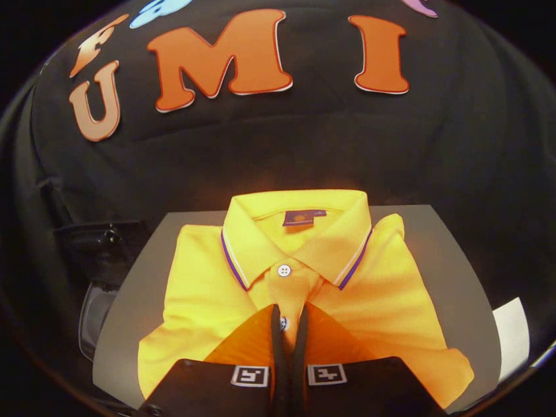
Operator: Tell me how far into the scene the grey board at pixel <446, 255> sits, measured from the camera. No need to be exact.
Robot: Roughly 7 inches.
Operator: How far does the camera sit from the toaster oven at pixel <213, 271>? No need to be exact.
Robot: I don't see any toaster oven in this image.
Operator: What distance separates point <264, 154> from the camera? No need to be exact.
Robot: 24 inches or so.
Operator: From the camera's point of view, how much farther is point <397, 152> than point <278, 77>? No need to be exact.
Robot: The gap is 5 inches.
